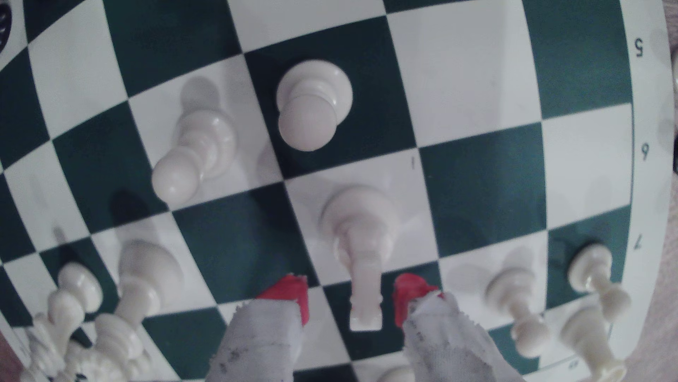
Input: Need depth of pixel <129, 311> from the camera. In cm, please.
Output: 10.7 centimetres.
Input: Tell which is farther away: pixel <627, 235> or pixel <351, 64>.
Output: Pixel <627, 235>.
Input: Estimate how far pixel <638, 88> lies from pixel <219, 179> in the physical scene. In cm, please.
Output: 13.2 centimetres.
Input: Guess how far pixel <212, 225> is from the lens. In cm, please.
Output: 12.3 centimetres.
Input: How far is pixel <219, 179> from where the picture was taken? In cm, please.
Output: 11.6 centimetres.
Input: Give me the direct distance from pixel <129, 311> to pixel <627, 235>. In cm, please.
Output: 16.8 centimetres.
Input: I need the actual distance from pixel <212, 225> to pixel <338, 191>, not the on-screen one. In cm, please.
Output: 3.9 centimetres.
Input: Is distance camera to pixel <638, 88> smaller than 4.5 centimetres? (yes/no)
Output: No.
